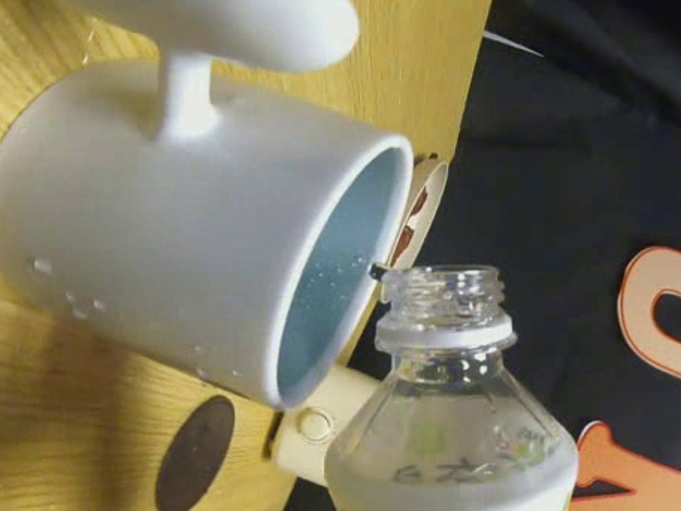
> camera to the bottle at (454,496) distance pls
7.7 cm
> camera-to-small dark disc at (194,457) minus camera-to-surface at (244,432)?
-7.4 cm
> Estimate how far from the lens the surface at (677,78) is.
80.5 cm
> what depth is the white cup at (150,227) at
7.2 cm
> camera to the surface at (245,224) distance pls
7.0 cm
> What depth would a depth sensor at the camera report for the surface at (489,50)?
101.5 cm
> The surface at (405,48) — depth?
29.4 cm
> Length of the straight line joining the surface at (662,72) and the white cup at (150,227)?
110.4 cm
